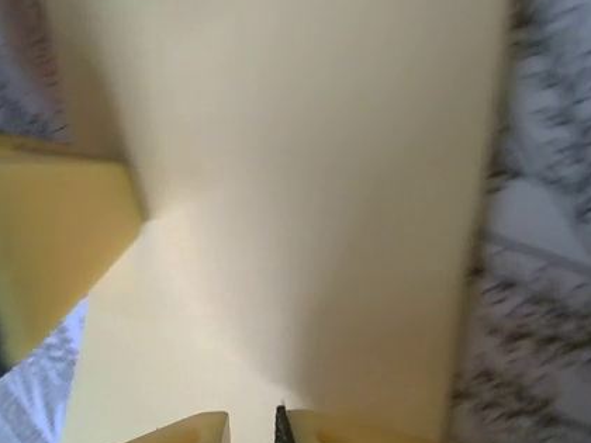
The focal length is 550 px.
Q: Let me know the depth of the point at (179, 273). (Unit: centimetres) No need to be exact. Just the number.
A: 11
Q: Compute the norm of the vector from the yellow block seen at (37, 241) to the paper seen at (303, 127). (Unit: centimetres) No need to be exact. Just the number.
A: 5
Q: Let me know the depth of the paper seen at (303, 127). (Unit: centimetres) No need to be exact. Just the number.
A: 8
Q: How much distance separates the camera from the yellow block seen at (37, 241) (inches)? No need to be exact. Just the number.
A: 3
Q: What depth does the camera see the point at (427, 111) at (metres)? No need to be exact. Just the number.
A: 0.06
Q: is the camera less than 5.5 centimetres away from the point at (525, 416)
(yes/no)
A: no
